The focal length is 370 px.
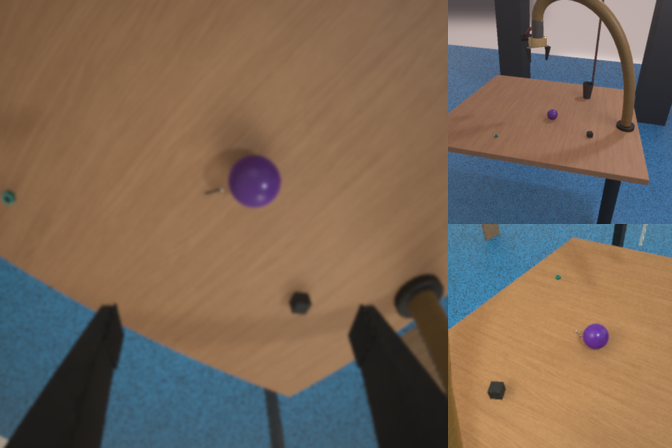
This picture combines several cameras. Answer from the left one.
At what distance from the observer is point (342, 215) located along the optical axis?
45.4 centimetres

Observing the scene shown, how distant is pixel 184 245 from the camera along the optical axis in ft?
1.539

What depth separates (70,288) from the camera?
0.510 meters

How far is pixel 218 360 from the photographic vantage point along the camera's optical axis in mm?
625

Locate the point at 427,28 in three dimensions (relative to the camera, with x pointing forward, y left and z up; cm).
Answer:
(31.5, -22.3, 21.0)

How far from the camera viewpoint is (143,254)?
47.6 cm

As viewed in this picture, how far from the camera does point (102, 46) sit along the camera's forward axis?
0.320m

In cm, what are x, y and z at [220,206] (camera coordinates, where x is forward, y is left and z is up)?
(43.7, 0.4, 2.1)

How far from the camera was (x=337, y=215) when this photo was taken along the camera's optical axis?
454 mm

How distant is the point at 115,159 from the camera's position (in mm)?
394

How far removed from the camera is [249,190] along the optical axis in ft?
1.188
